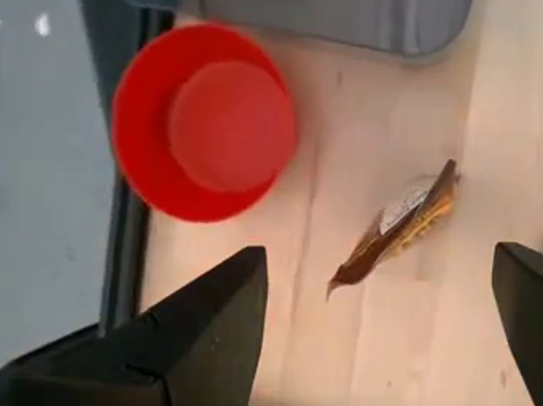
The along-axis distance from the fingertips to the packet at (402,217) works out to 189 millimeters.
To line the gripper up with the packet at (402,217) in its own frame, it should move 33 millimeters right and 78 millimeters down.
